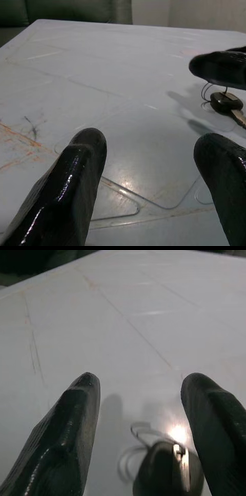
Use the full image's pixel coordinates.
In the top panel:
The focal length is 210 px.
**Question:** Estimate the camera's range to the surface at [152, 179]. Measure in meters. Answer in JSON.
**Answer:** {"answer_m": 0.147}

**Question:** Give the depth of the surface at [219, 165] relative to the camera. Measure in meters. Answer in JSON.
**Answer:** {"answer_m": 0.079}

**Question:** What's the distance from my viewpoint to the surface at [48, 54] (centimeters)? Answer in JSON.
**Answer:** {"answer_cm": 39.0}

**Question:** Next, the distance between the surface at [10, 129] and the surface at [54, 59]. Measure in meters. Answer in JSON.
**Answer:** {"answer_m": 0.212}

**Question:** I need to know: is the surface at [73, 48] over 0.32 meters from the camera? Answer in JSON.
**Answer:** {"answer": true}

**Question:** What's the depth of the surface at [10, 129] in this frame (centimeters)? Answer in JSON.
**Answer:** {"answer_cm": 19.0}

